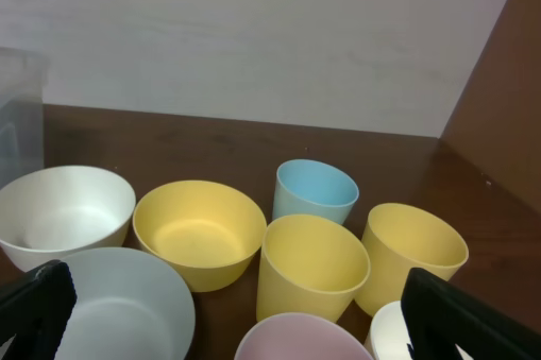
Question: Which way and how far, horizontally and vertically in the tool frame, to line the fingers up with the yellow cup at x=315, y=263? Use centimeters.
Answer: Move 6.6 centimeters to the right and 11.8 centimeters down.

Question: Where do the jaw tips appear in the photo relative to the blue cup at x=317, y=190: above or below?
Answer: The jaw tips appear below the blue cup at x=317, y=190 in the photo.

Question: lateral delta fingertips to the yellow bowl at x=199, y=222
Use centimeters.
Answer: About 3.7 centimeters to the left.

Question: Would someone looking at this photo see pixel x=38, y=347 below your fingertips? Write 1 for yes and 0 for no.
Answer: 1.

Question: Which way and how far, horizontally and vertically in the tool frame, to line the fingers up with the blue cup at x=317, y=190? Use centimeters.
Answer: To center the blue cup at x=317, y=190 on the tool axis, the gripper moves 8.5 centimeters to the right and 9.7 centimeters down.

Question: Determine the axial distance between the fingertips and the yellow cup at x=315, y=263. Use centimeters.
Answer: 15.3 centimeters along the approach axis.

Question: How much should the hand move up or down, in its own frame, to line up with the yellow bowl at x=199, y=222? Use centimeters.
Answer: Move the gripper 13.4 centimeters down.

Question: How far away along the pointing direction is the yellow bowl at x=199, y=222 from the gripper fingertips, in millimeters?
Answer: About 237 millimeters, forward only.

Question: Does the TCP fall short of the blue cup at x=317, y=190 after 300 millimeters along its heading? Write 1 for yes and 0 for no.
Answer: 0

